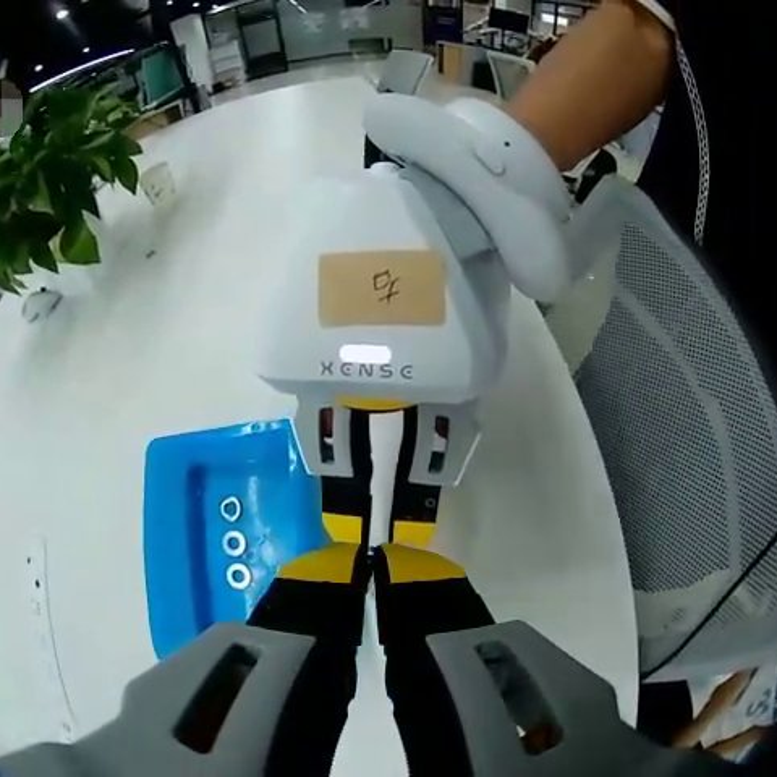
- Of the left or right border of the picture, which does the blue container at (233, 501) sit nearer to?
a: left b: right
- a: left
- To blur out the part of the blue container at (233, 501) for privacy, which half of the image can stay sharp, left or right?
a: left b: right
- b: right
